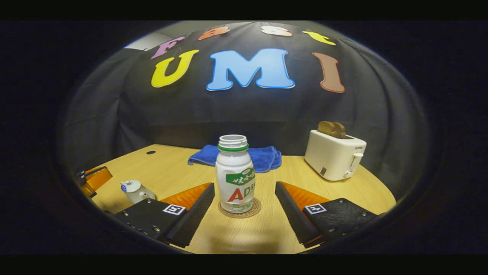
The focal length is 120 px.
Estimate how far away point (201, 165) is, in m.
0.408
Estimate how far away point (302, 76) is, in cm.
40.2
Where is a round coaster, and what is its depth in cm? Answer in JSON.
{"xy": [248, 214], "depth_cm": 20.4}
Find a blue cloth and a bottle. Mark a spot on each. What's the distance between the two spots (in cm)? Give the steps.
Blue cloth: at (265, 156), depth ≈ 48.1 cm
Bottle: at (236, 178), depth ≈ 17.2 cm
Offset in the image plane ≈ 9.4 cm
Depth offset = 48.1 − 17.2 = 30.9 cm
Straight-line distance = √(offset in the image plane² + depth offset²) = √(9.4² + 30.9²) = 32.3 cm
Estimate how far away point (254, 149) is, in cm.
53.8
